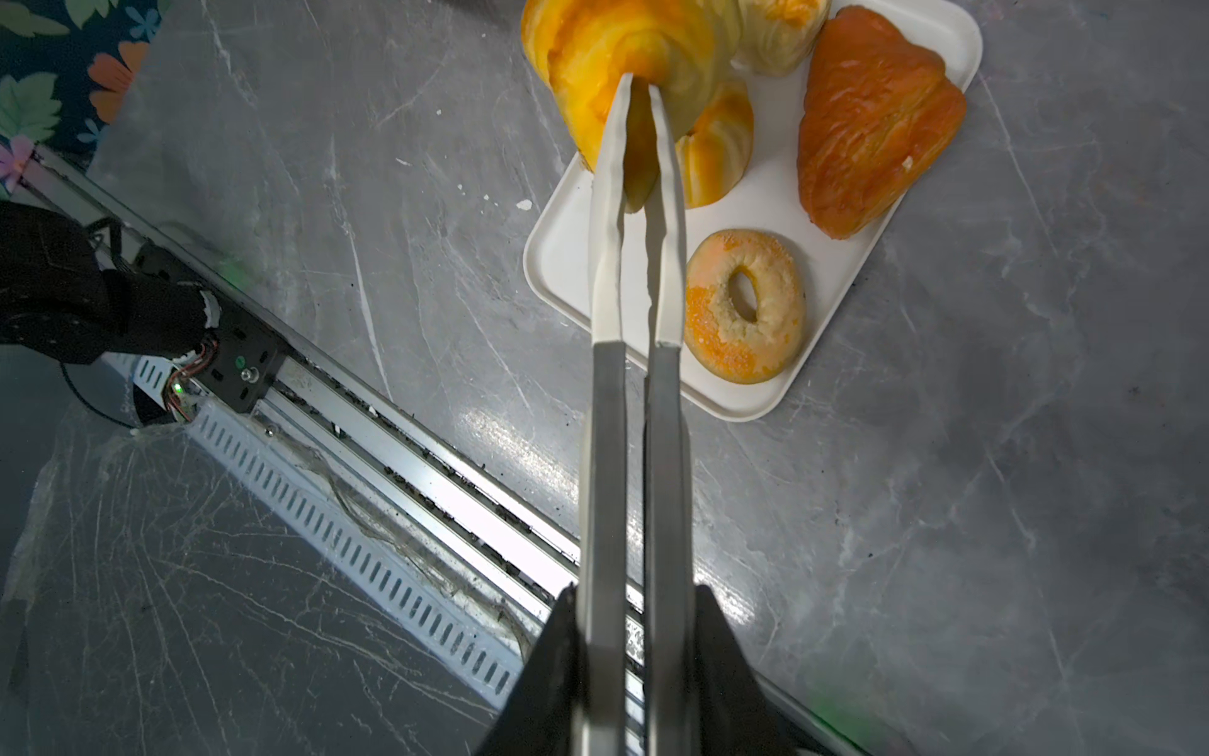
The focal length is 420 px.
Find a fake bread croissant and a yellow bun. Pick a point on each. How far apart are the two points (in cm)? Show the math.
Fake bread croissant: pixel (883, 116), depth ≈ 25.5 cm
Yellow bun: pixel (745, 350), depth ≈ 26.9 cm
Offset in the image plane ≈ 15.3 cm
Depth offset = 26.9 − 25.5 = 1.4 cm
Total distance = √(offset in the image plane² + depth offset²) = √(15.3² + 1.4²) = 15.4 cm
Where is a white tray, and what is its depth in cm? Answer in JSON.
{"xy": [762, 206], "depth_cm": 30.9}
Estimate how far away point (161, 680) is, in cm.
36.8
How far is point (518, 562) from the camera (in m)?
0.32
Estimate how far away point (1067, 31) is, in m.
0.28
